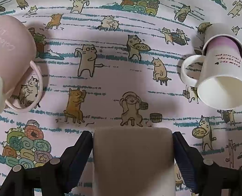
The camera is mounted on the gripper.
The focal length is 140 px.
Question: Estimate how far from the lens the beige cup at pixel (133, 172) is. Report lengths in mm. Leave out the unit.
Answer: 84

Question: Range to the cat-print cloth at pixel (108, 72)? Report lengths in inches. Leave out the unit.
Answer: 7.2

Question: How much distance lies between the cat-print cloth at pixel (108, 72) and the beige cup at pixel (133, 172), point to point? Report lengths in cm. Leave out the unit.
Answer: 13.1

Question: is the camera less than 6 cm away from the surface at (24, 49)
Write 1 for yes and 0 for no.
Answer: 0

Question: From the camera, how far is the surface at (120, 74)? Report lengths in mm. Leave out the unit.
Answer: 183

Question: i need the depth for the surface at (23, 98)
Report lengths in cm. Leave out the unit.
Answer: 15.0

